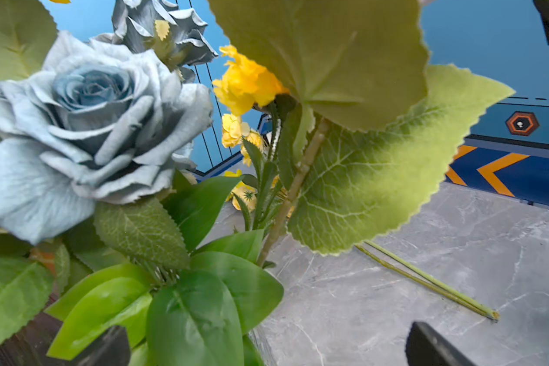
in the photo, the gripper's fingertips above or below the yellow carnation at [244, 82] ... below
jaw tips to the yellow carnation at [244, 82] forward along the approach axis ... 0.068 m
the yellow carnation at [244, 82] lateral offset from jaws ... left: 0.011 m
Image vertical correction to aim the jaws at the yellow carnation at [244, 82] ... up
